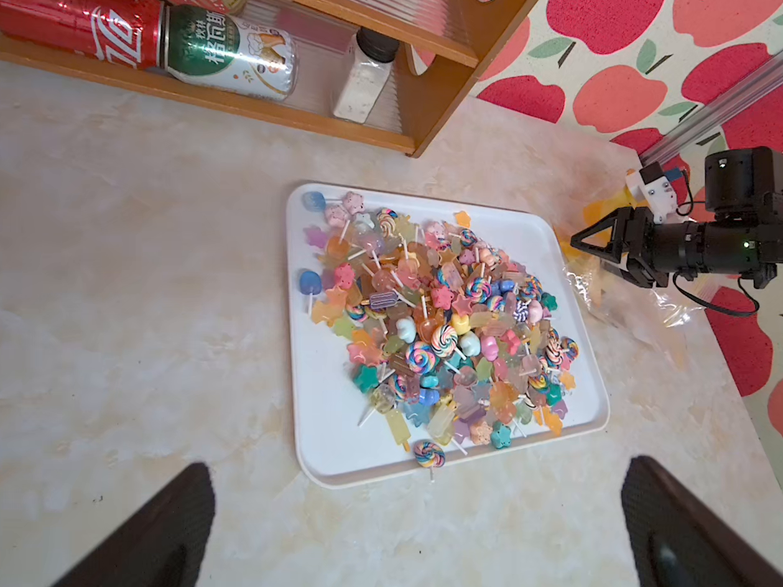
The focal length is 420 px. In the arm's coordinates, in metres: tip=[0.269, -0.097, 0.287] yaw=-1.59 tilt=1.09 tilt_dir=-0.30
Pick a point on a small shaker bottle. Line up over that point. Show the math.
Small shaker bottle: at (372, 50)
Spot straight below the gripper: (235, 504)
Error right in the picture ≈ 0.035 m
Error up in the picture ≈ 0.358 m
Picture right, in the arm's axes = (cos(yaw), sin(yaw)) = (cos(-1.59), sin(-1.59)) = (-0.019, -1.000)
Picture up, in the arm's axes = (-sin(yaw), cos(yaw)) = (1.000, -0.019)
Move = error right · picture right + error up · picture up = 0.035 · (-0.019, -1.000) + 0.358 · (1.000, -0.019) = (0.357, -0.042) m
Target = tip + move = (0.269, -0.097) + (0.357, -0.042) = (0.626, -0.139) m
Length of the move = √(0.357² + (-0.042)²) = 0.359 m
Already lined up (within 0.02 m)? 0.359 ≥ 0.02, so no
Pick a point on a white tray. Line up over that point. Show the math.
White tray: at (343, 456)
Spot straight below the gripper: (235, 504)
Error right in the picture ≈ 0.078 m
Error up in the picture ≈ 0.034 m
Picture right, in the arm's axes = (cos(yaw), sin(yaw)) = (cos(-1.59), sin(-1.59)) = (-0.019, -1.000)
Picture up, in the arm's axes = (-sin(yaw), cos(yaw)) = (1.000, -0.019)
Move = error right · picture right + error up · picture up = 0.078 · (-0.019, -1.000) + 0.034 · (1.000, -0.019) = (0.033, -0.079) m
Target = tip + move = (0.269, -0.097) + (0.033, -0.079) = (0.302, -0.176) m
Length of the move = √(0.033² + (-0.079)²) = 0.086 m
Already lined up (within 0.02 m)? 0.086 ≥ 0.02, so no
